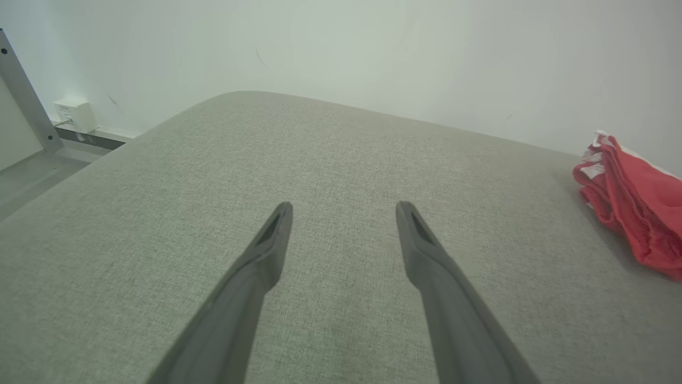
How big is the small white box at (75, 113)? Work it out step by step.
Actual size ~ 11.2 cm
Endpoints: (69, 97), (83, 133)
Apparent size = sqrt((83 - 69)**2 + (133 - 97)**2) = 39 px
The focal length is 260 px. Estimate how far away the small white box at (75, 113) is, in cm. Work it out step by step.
Depth = focal length * actual size / apparent size = 260 * 11.2 / 39 = 74.7 cm
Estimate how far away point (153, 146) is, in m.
0.291
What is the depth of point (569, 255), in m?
0.215
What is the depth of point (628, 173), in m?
0.239
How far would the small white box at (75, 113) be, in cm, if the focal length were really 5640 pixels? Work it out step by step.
Depth = focal length * actual size / apparent size = 5640 * 11.2 / 39 = 1619.7 cm
